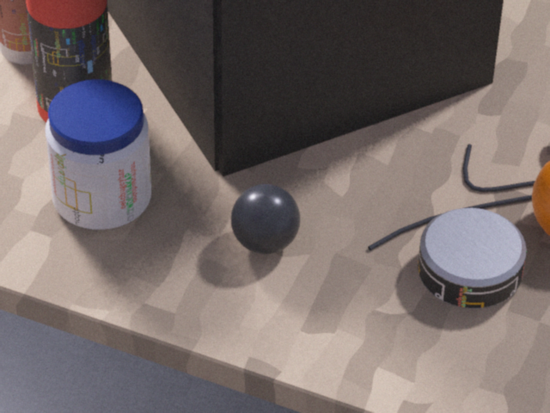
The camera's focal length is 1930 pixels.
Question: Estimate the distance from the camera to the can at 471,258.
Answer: 1.53 metres

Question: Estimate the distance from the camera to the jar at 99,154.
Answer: 1.53 metres

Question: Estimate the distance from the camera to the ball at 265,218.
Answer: 1.54 metres

